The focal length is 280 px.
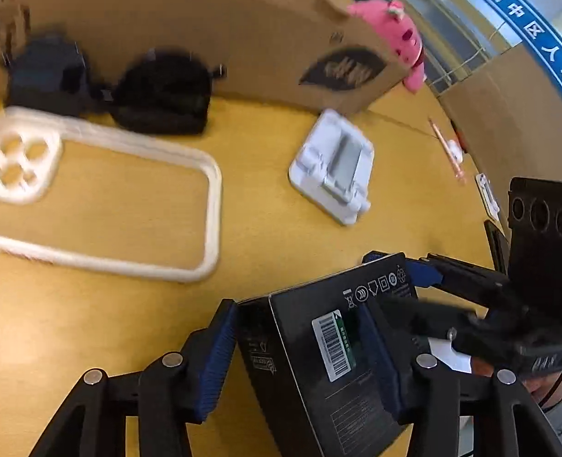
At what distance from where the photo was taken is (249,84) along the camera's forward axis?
18.5 cm

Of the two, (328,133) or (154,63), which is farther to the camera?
(328,133)

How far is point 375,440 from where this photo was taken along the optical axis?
10.4 cm

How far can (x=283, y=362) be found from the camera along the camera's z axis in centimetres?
10.0

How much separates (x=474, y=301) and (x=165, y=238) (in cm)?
20.3

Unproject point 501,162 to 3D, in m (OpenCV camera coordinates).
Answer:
(0.557, -0.173, 0.543)

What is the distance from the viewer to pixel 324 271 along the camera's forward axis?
184mm

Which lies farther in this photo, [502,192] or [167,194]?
[502,192]

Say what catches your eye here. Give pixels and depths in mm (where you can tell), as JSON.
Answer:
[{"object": "cardboard box", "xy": [210, 20], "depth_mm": 123}, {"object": "yellow table", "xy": [73, 328], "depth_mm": 94}, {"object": "clear phone case", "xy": [210, 209]}, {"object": "white folding phone stand", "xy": [330, 167], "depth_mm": 197}, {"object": "black retail box", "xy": [316, 397], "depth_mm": 97}]

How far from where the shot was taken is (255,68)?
17.1cm

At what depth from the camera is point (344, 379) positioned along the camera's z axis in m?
0.108

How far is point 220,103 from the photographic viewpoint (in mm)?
191

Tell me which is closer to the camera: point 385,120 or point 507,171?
point 385,120

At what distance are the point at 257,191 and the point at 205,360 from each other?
119 millimetres

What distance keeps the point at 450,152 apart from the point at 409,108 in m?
0.116

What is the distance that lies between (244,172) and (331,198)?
0.063 meters

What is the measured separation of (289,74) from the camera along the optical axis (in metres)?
0.187

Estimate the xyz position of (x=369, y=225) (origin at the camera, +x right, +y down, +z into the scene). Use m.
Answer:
(0.075, -0.003, 0.230)
